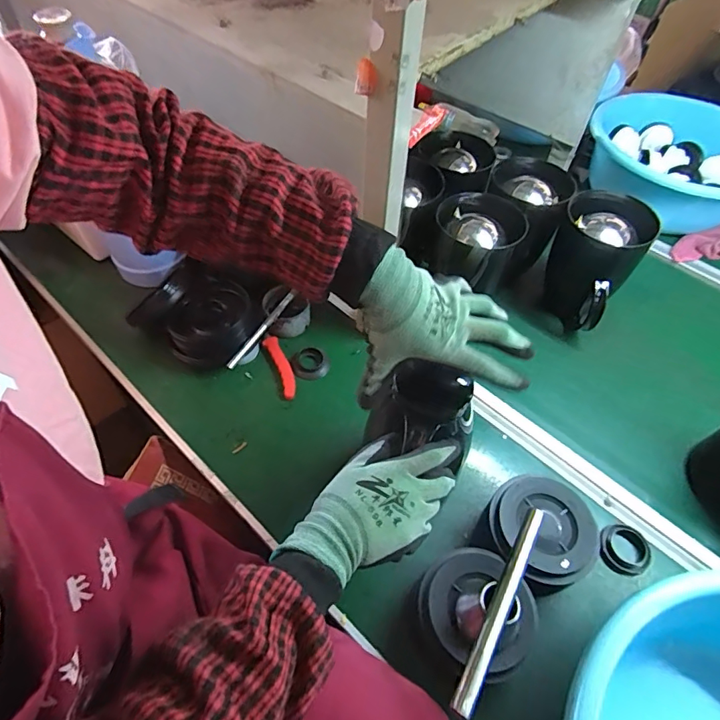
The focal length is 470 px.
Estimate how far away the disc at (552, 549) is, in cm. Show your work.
Opposite edges: (493, 494), (590, 570)
True size ~ 14.8 cm
Size in pixels = sqrt((590 - 493)**2 + (570 - 494)**2) = 123 px
Depth = focal length * true size / size in pixels = 470 * 14.8 / 123 = 56.6 cm
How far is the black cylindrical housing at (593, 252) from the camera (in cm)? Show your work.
Opposite edges: (630, 196), (549, 313)
True size ~ 23.1 cm
Size in pixels = sqrt((630 - 549)**2 + (313 - 196)**2) = 142 px
Depth = focal length * true size / size in pixels = 470 * 23.1 / 142 = 76.5 cm
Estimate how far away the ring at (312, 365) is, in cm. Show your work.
Opposite edges: (290, 362), (329, 362)
True size ~ 6.2 cm
Size in pixels = 329 - 290 = 39 px
Depth = focal length * true size / size in pixels = 470 * 6.2 / 39 = 74.7 cm
